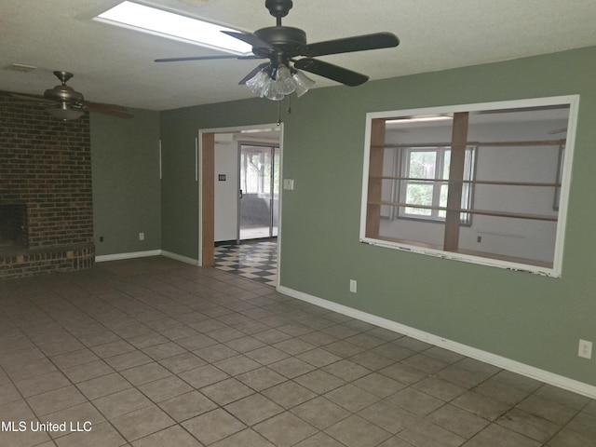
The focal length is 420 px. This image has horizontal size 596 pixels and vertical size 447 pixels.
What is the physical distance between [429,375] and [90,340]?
2614mm

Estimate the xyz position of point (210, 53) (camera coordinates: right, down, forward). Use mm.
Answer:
(-629, -1227, 3061)

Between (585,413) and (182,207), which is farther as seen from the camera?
(182,207)

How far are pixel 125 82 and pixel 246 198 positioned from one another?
3.94m

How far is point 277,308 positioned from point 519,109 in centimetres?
276

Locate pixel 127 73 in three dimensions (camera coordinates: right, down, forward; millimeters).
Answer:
(-1531, -1348, 3797)

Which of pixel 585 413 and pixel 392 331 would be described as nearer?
pixel 585 413

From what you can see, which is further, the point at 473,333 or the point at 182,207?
the point at 182,207

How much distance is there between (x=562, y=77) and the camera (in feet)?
9.05

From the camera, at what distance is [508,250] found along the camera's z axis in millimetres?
6043

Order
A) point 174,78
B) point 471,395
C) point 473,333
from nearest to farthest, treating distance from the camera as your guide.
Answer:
1. point 471,395
2. point 473,333
3. point 174,78

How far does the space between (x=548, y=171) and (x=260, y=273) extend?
4.07 meters

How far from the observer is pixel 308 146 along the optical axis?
439 centimetres

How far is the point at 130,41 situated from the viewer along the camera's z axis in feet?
9.21

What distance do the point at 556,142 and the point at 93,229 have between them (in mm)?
5698

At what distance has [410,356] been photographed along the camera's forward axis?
329 centimetres

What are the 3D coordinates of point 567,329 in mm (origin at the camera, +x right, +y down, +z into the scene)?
(1794, 703, 2820)

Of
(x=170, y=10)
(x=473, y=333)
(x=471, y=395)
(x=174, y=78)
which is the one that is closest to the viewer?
(x=170, y=10)

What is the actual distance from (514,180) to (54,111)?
5.72 meters

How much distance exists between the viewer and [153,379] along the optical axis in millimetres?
2797

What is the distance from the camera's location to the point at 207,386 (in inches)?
108

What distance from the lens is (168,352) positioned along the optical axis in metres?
3.22

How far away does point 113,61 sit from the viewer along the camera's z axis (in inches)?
134
